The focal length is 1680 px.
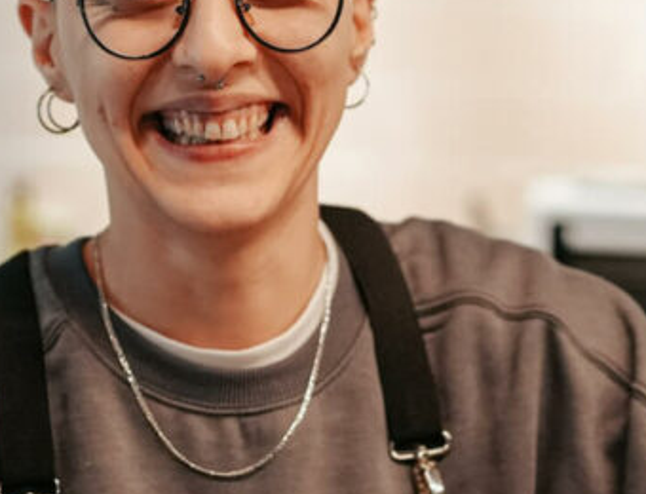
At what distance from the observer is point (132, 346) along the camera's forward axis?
4.42 ft

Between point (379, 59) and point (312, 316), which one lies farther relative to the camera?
point (379, 59)

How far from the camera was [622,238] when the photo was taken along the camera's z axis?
2825mm

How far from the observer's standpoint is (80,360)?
1.34m

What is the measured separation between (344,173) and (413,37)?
295 mm

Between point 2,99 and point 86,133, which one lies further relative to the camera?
point 2,99

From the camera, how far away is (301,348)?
4.48 feet

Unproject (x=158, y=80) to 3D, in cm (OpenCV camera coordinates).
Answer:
(-12, -12, 126)

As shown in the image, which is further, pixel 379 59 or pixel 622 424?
pixel 379 59

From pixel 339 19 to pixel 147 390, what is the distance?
33cm

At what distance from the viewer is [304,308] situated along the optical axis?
139cm

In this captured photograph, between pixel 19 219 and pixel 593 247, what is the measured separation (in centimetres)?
108

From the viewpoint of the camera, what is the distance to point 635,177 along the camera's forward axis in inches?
122

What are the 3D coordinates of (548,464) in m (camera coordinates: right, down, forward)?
(0.18, 0.18, 1.38)

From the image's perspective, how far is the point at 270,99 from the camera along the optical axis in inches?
50.4

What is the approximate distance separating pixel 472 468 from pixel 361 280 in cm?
18

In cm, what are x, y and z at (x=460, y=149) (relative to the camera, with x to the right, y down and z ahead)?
(27, -19, 328)

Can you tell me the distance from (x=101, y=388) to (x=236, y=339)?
0.12 metres

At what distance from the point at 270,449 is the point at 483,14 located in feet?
6.72

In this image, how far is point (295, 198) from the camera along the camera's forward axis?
4.41ft

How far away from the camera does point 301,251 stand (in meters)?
1.38
